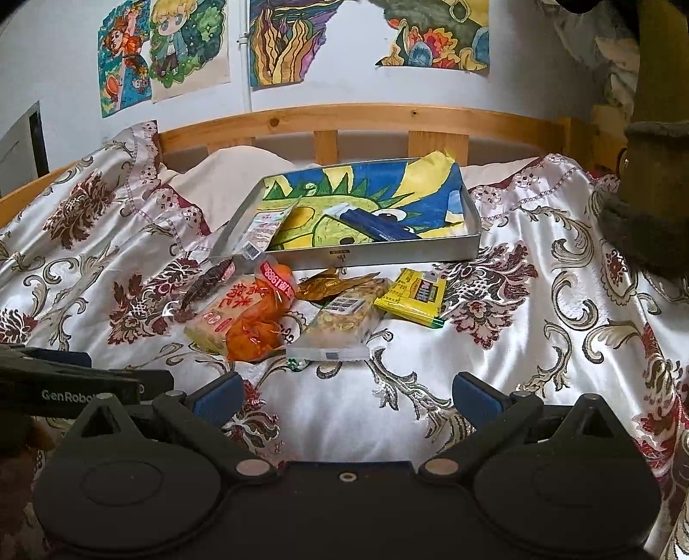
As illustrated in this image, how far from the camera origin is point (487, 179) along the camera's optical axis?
46.4 centimetres

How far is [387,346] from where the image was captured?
24.3 cm

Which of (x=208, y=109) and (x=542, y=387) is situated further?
(x=208, y=109)

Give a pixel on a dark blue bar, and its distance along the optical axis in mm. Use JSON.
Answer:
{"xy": [379, 226], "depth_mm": 425}

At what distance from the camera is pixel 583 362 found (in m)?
0.221

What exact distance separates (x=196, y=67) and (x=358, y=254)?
67.0 centimetres

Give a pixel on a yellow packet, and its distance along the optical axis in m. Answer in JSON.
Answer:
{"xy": [414, 297], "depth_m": 0.277}

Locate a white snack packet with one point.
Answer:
(265, 228)

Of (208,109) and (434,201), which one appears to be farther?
(208,109)

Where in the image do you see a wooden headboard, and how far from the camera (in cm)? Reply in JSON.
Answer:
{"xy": [366, 121], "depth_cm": 55.1}

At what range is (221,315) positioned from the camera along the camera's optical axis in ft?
1.031

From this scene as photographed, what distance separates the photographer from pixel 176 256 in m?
0.475

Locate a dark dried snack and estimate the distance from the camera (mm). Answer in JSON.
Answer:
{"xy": [207, 282], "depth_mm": 360}

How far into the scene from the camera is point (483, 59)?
0.481 m

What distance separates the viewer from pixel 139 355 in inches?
11.06

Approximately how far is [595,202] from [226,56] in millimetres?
778

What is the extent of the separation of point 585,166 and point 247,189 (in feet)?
2.188

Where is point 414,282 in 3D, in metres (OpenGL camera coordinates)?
(0.063, 0.015, -0.308)

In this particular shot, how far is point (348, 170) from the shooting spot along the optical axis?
1.798 feet

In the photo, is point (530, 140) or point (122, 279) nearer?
point (122, 279)

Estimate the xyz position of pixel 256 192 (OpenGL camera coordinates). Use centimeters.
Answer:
(-16.7, 19.2, -54.6)

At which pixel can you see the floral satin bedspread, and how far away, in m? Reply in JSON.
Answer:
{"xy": [560, 302], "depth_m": 0.275}

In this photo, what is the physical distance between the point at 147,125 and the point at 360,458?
0.808 meters
